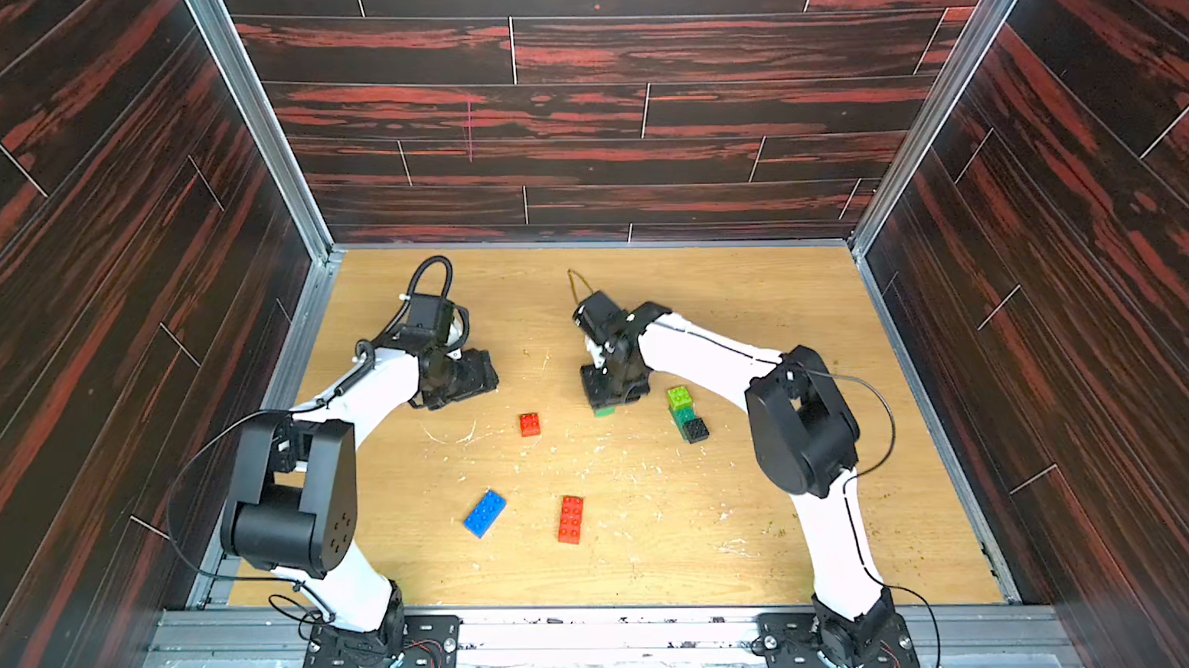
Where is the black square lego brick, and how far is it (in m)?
(695, 430), 0.916 m
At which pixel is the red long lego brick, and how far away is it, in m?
(570, 530), 0.834 m
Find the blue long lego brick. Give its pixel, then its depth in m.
(489, 507), 0.852 m
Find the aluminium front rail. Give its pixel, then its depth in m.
(210, 658), 0.747 m
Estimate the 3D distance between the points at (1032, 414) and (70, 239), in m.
1.260
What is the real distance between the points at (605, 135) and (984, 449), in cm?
81.5
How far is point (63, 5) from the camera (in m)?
0.638
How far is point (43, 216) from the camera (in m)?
0.597
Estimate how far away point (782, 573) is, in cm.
81.2
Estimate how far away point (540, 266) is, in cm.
119.0
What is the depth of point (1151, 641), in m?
0.648
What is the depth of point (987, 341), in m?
0.888
